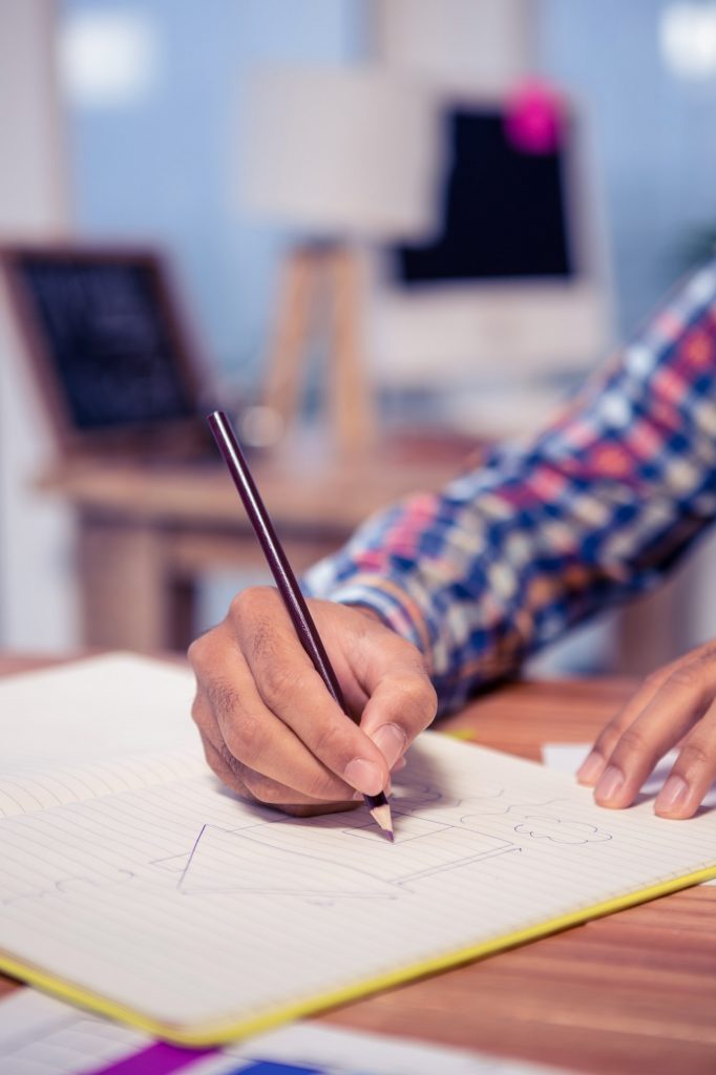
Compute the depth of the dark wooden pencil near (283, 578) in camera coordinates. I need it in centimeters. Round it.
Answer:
The dark wooden pencil near (283, 578) sits about 72 centimetres away.
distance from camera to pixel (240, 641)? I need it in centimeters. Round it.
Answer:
72 centimetres or so.
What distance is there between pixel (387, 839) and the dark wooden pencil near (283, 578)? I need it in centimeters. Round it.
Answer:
Somewhere around 10 centimetres.
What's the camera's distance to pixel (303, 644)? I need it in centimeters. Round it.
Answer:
Around 71 centimetres.
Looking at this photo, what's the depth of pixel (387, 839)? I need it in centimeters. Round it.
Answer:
69 centimetres, roughly.
